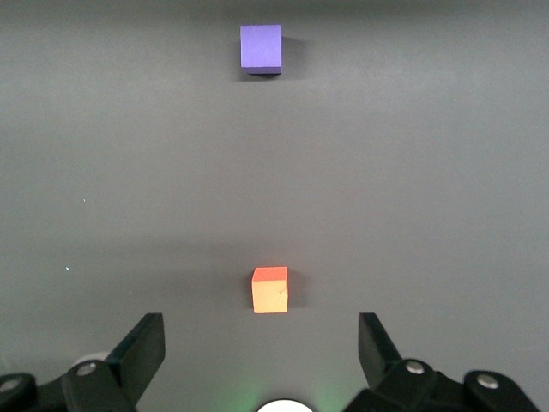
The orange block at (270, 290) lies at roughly 58.7 cm from the camera.
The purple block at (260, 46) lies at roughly 50.2 cm from the camera.
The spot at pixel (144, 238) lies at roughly 63.9 cm from the camera.
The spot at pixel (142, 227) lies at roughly 63.4 cm from the camera.
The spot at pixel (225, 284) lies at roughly 65.1 cm from the camera.
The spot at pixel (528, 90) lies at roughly 54.8 cm from the camera.
